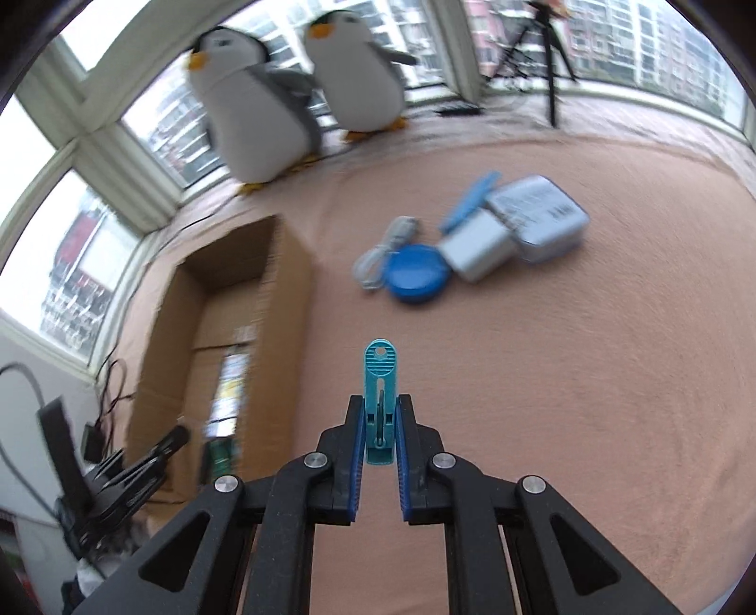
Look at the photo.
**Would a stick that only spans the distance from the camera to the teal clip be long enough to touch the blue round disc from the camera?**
no

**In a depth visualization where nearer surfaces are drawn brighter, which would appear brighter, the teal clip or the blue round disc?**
the teal clip

